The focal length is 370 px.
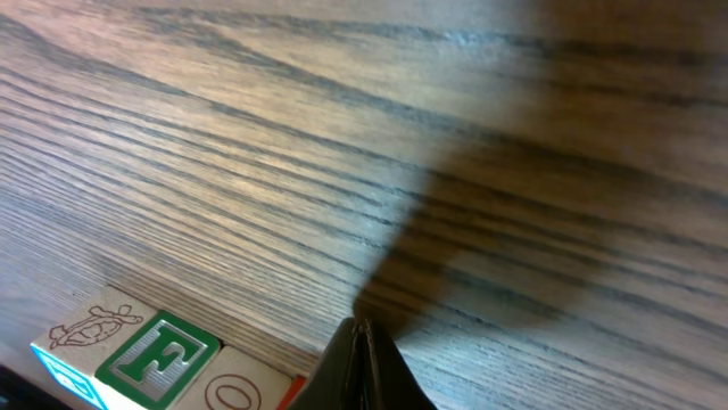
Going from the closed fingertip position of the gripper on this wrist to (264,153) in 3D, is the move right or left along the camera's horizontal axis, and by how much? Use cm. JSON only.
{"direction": "left", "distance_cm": 2.0}

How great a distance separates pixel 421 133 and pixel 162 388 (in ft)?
0.390

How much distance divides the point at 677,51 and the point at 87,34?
4.21 inches

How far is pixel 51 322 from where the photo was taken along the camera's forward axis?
21.5cm

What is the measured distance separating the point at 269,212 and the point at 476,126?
5.2cm

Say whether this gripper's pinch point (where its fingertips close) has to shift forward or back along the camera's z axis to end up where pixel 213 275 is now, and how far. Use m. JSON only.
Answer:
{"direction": "forward", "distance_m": 0.018}

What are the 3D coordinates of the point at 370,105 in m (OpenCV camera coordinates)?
(0.002, -0.017, 0.063)

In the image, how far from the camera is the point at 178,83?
0.078 m

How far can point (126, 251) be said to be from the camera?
5.04 inches

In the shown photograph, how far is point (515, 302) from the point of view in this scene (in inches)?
2.88

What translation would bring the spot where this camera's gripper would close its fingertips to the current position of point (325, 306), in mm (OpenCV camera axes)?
(-9, -7, 4)

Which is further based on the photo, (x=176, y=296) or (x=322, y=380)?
(x=176, y=296)

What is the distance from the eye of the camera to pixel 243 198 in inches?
3.50

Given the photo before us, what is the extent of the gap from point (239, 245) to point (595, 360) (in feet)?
0.283

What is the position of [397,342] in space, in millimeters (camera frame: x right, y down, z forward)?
(10, 36, 95)

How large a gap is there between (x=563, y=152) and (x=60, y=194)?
0.150m

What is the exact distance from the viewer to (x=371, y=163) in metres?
0.069

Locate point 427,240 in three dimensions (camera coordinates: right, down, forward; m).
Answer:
(0.013, 0.007, 0.074)

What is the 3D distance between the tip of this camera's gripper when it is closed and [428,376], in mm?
22

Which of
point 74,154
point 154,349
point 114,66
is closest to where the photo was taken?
point 114,66

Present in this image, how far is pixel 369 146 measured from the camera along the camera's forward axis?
0.221 ft

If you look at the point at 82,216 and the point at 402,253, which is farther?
the point at 82,216

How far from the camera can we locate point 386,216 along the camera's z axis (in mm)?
75

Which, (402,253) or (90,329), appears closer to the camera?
(402,253)

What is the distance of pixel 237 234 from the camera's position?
0.320 feet

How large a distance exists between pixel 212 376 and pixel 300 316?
0.154 ft

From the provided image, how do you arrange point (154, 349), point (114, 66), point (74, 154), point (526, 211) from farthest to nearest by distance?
point (154, 349), point (74, 154), point (114, 66), point (526, 211)
